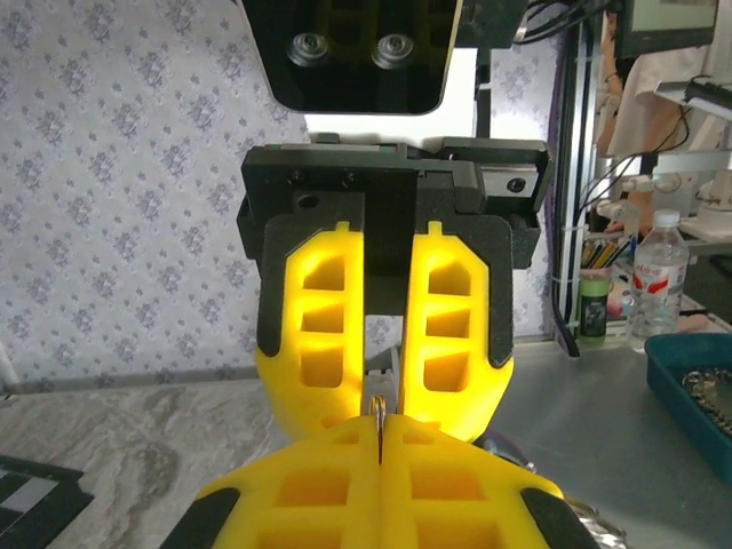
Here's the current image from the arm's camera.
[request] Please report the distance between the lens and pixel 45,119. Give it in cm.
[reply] ~66.5 cm.
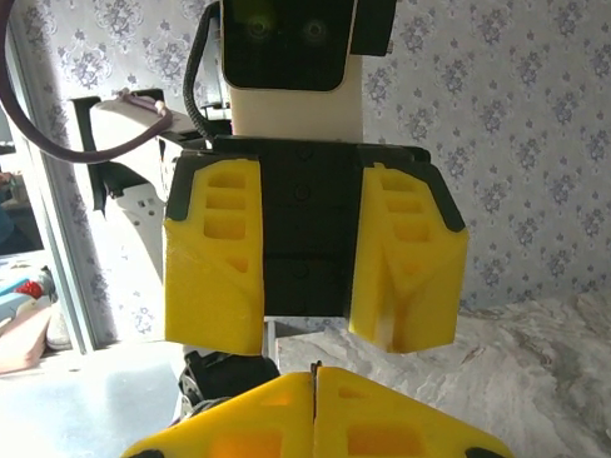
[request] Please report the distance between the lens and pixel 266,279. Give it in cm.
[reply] ~18.5 cm.
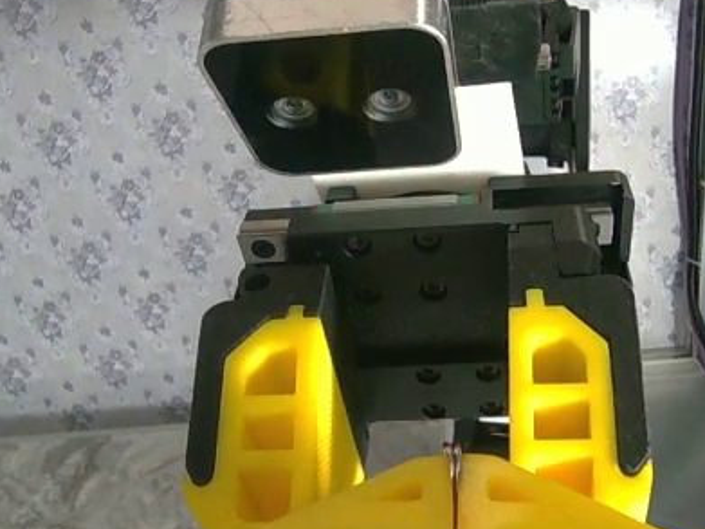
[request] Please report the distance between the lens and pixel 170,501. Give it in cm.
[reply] ~66.7 cm.
